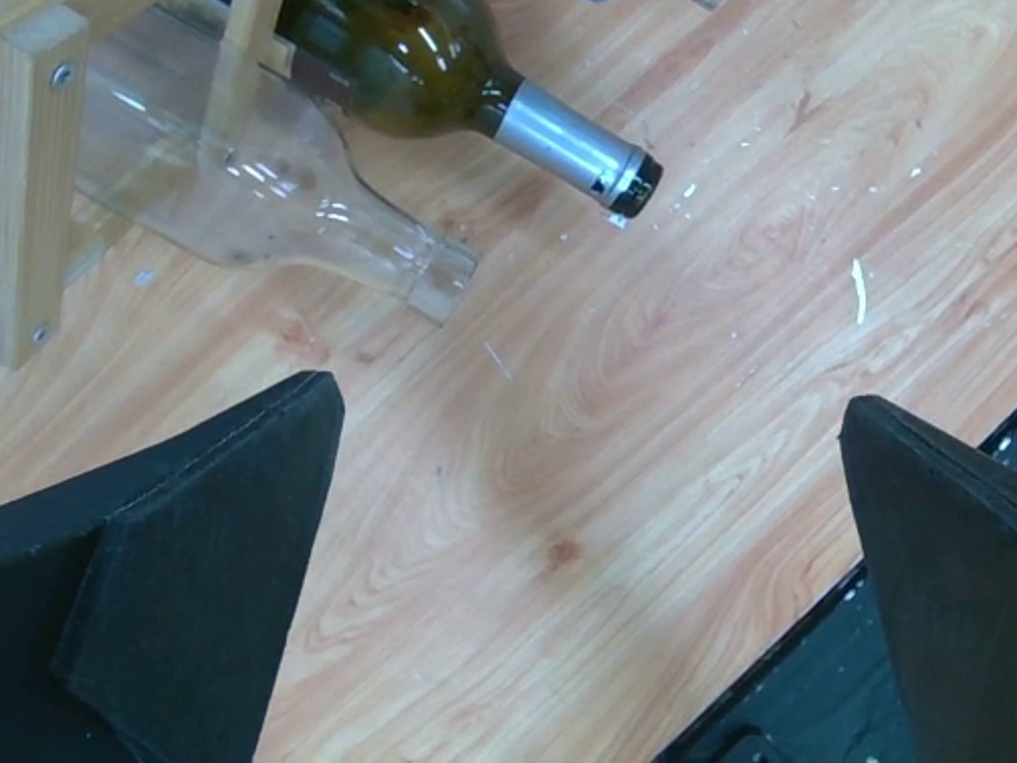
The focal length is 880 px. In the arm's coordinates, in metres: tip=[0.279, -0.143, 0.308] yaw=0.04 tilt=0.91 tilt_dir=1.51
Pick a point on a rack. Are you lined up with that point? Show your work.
Rack: pixel (19, 35)
Going straight down, the gripper lands at: (519, 340)
Error right in the image: about -0.119 m
Error up in the image: about 0.073 m
Image right, in the arm's axes = (cos(yaw), sin(yaw)) = (cos(0.04), sin(0.04)) = (0.999, 0.040)
Image up, in the arm's axes = (-sin(yaw), cos(yaw)) = (-0.040, 0.999)
Move = error right * image right + error up * image up = -0.119 * (0.999, 0.040) + 0.073 * (-0.040, 0.999) = (-0.122, 0.068) m
Target = tip + move = (0.279, -0.143) + (-0.122, 0.068) = (0.157, -0.075) m
Distance to move = sqrt((-0.122)^2 + 0.068^2) = 0.140 m
Lined up (within 0.02 m)? 0.140 >= 0.02, so no
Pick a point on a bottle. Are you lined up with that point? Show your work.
Bottle: pixel (388, 25)
Going straight down, the gripper lands at: (519, 340)
Error right in the image: about -0.056 m
Error up in the image: about 0.121 m
Image right, in the arm's axes = (cos(yaw), sin(yaw)) = (cos(0.04), sin(0.04)) = (0.999, 0.040)
Image up, in the arm's axes = (-sin(yaw), cos(yaw)) = (-0.040, 0.999)
Move = error right * image right + error up * image up = -0.056 * (0.999, 0.040) + 0.121 * (-0.040, 0.999) = (-0.061, 0.119) m
Target = tip + move = (0.279, -0.143) + (-0.061, 0.119) = (0.218, -0.024) m
Distance to move = sqrt((-0.061)^2 + 0.119^2) = 0.134 m
Lined up (within 0.02 m)? 0.134 >= 0.02, so no
